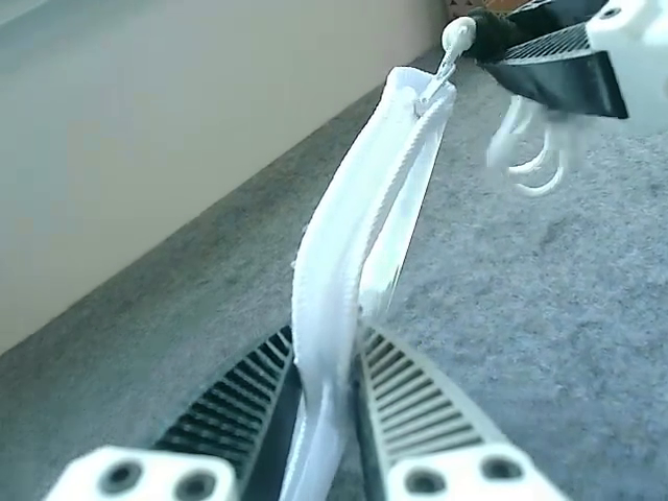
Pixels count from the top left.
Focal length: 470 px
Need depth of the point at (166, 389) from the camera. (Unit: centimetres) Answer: 36.9 cm
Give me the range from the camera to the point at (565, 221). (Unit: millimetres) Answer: 352 mm
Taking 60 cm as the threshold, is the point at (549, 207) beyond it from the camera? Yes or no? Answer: no
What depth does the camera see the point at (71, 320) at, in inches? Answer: 19.0 in
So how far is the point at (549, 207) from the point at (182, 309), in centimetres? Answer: 32.6 cm
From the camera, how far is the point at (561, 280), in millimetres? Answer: 316 mm
